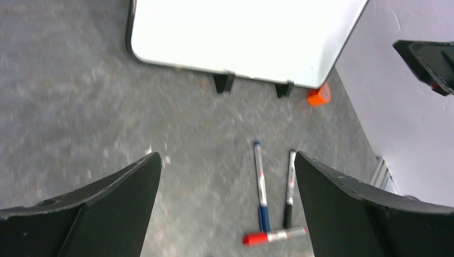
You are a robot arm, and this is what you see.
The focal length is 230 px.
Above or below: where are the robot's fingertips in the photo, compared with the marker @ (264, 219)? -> above
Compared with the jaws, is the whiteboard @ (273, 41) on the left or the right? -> right
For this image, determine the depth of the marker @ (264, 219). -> 34.9cm
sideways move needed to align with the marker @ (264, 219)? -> right 5.2cm
